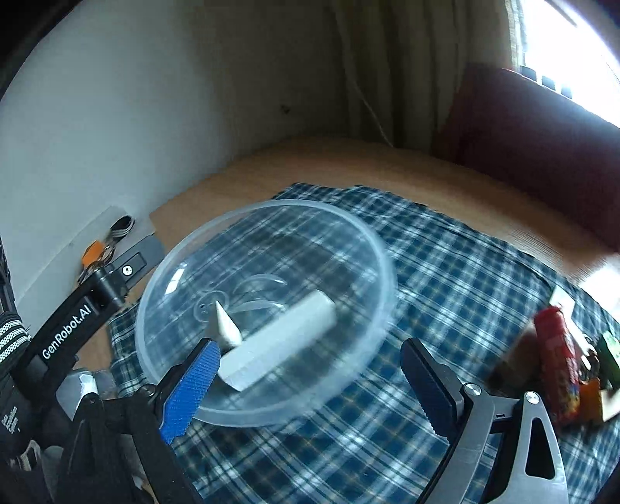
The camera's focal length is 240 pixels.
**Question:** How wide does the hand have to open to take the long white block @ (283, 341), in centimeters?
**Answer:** 3.0 cm wide.

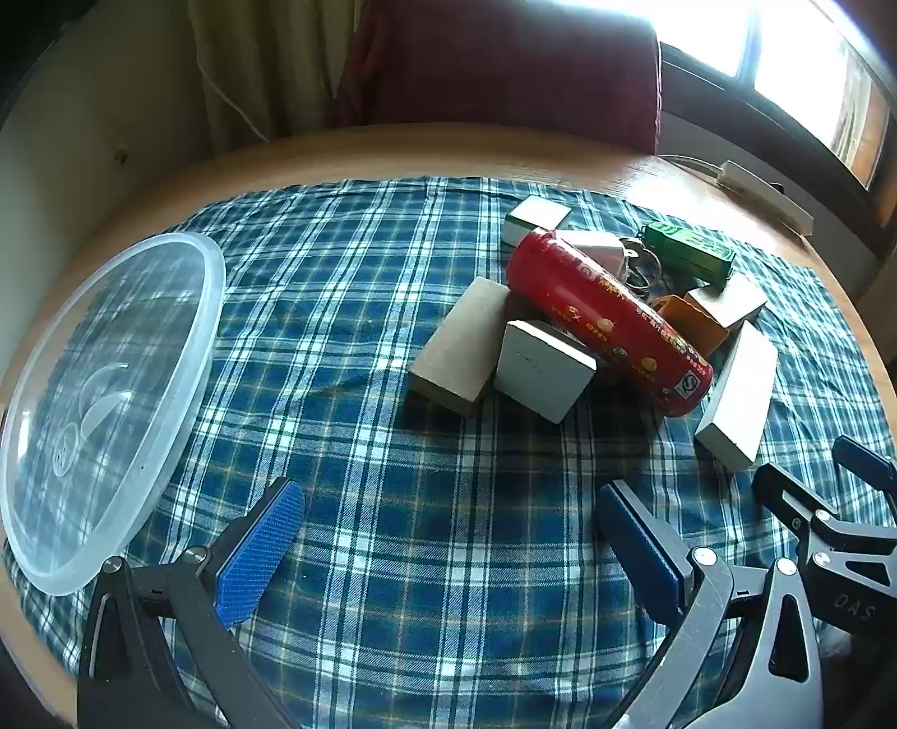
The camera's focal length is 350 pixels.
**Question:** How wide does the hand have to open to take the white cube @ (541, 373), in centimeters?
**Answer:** 3.2 cm wide.

